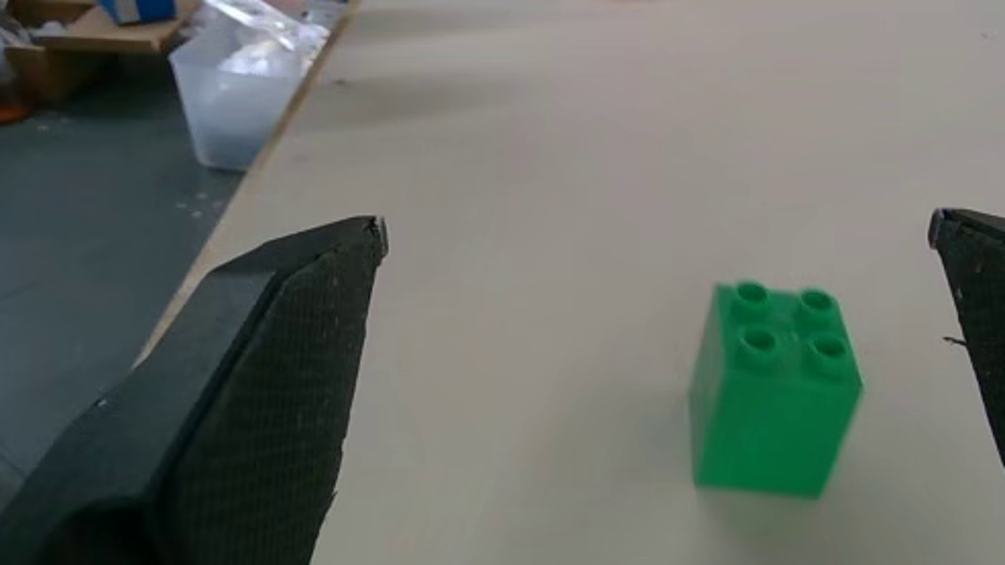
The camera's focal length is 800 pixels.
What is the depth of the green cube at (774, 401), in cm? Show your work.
True size ≈ 4.7 cm
Endpoints: (764, 491), (787, 291)
Size in the image = sqrt((787 - 764)^2 + (491 - 291)^2) = 201 px
Depth = focal length * true size / size in the image = 800 * 4.7 / 201 = 18.7 cm
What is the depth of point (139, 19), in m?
1.40
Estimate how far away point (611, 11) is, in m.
0.46
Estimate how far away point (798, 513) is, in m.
0.19
